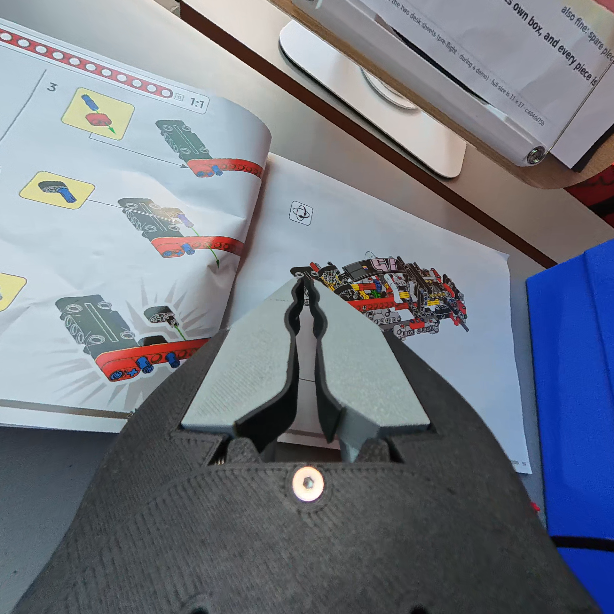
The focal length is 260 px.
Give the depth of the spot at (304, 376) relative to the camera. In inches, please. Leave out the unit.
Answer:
6.0
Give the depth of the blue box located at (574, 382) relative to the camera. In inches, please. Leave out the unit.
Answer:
8.0
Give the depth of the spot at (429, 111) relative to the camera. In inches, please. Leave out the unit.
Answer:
7.6
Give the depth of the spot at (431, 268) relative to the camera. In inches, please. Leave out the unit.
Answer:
8.8
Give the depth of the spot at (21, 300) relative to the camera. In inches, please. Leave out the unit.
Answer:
4.0
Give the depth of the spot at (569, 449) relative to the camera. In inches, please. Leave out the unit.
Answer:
7.5
